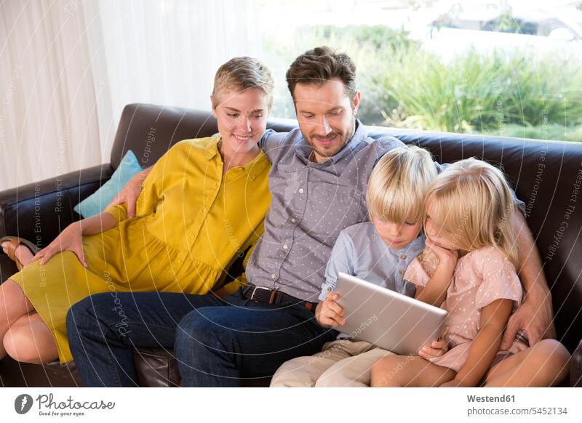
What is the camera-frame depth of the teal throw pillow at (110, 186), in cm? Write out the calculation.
Edge pixels: (136, 158), (81, 216)
Actual size across the view ≈ 28.2 cm
Size in the image = sqrt((136 - 81)^2 + (216 - 158)^2) = 80 px
Focal length ≈ 640 px
Depth = focal length * actual size / size in the image = 640 * 28.2 / 80 = 225.6 cm
